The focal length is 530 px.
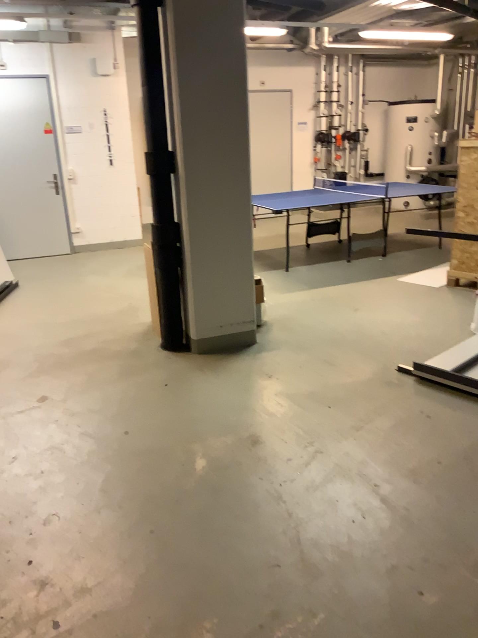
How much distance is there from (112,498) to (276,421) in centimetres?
99

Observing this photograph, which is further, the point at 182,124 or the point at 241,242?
the point at 241,242

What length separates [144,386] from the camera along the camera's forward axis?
3.41 meters

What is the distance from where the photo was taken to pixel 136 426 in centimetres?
294

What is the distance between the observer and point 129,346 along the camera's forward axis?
13.3ft

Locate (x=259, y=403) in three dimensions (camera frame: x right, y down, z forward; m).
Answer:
(0.12, 0.54, 3.14)

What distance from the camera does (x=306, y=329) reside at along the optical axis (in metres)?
4.33

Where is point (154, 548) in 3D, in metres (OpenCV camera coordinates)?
(-0.32, 0.92, 2.06)

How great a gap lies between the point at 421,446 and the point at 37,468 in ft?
6.24

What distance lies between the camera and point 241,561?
6.51 feet

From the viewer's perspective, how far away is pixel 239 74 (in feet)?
11.2

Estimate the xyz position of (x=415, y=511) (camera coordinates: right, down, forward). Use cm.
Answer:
(74, 83, 221)

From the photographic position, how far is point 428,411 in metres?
3.00

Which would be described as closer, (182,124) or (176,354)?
(182,124)

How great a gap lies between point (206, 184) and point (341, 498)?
220cm

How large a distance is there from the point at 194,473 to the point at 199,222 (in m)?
1.79

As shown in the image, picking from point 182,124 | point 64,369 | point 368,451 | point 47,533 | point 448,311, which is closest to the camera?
point 47,533

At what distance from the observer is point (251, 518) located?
2203 mm

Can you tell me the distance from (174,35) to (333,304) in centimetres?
270

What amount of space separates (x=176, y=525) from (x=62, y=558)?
45 centimetres

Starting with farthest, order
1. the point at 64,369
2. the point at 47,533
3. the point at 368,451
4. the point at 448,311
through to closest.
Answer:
the point at 448,311 → the point at 64,369 → the point at 368,451 → the point at 47,533

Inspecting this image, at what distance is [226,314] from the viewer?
3.89m

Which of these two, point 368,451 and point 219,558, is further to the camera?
point 368,451
